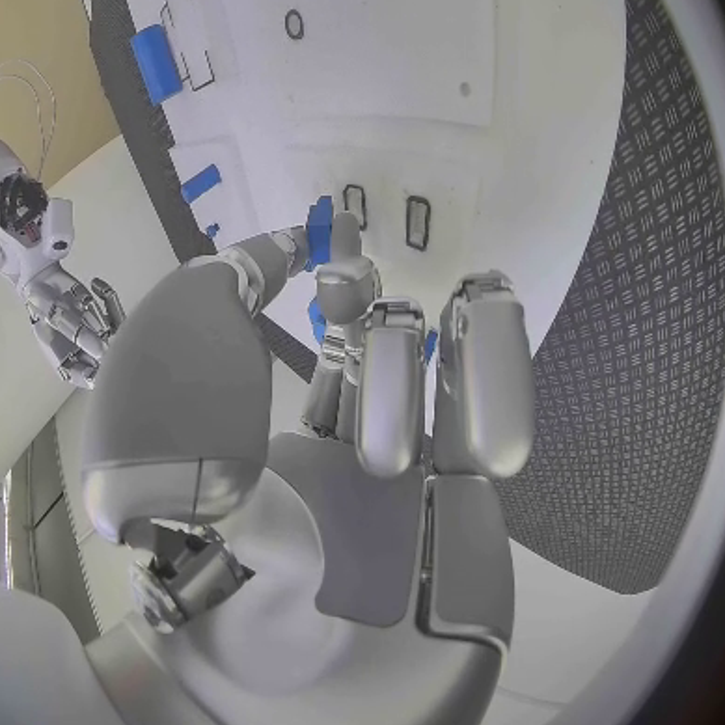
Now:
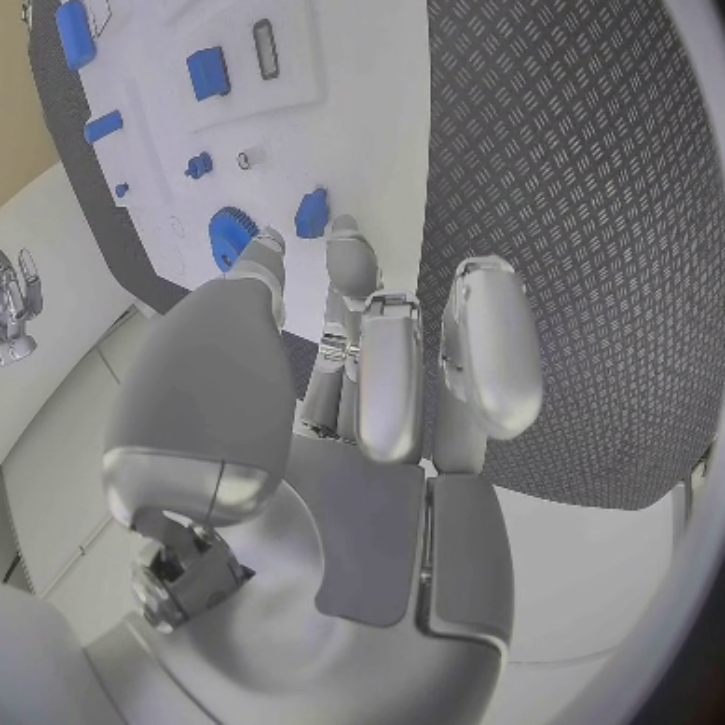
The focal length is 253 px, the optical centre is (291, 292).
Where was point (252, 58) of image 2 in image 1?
[399, 220]
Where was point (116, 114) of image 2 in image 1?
[212, 169]
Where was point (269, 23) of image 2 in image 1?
[428, 205]
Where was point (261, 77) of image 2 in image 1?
[405, 241]
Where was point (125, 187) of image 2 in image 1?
[216, 227]
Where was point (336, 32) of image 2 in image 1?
[491, 247]
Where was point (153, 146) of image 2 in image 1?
[255, 209]
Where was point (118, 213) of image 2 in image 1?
[196, 226]
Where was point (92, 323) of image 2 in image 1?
[148, 286]
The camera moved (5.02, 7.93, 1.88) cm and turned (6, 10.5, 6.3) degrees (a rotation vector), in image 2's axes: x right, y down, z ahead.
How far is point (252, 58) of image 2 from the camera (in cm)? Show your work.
Match in image 1: (399, 220)
Lens distortion: too large to triangulate
Estimated depth ≈ 11.3 cm
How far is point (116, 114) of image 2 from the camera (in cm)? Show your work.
Match in image 1: (212, 169)
Lens distortion: too large to triangulate
Estimated depth ≈ 18.8 cm
